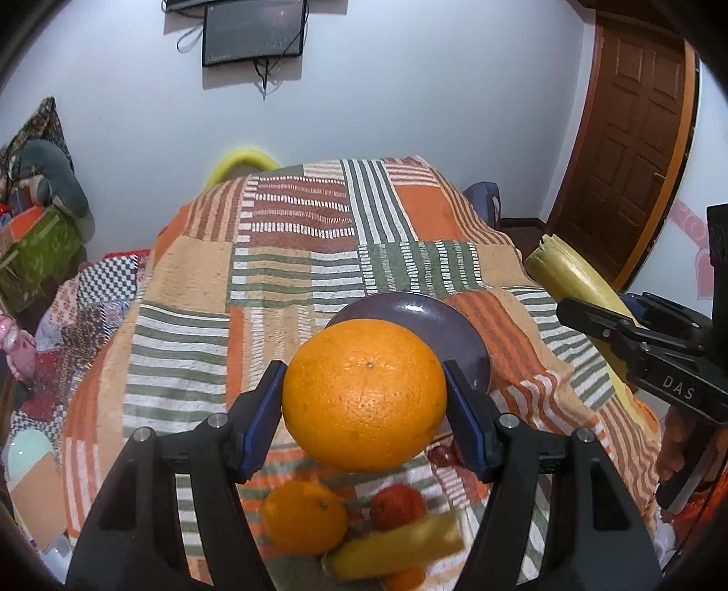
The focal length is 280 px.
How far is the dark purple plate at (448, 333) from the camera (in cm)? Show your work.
Physical size ~ 17.6 cm
Edges: (356, 300), (489, 359)
Apparent size = sqrt((489 - 356)**2 + (359 - 300)**2) = 145 px
Distance = focal length * physical size / apparent size = 280 * 17.6 / 145 = 34.0 cm
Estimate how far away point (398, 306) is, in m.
0.35
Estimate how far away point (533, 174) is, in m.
1.59
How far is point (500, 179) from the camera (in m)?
1.55
